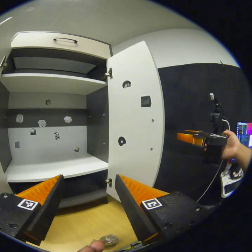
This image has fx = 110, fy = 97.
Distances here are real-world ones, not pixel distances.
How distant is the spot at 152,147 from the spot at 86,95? 56.8 cm
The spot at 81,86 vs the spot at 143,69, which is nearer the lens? the spot at 143,69
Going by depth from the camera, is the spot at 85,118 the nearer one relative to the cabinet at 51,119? no
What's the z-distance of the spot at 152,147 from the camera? 33.8 cm
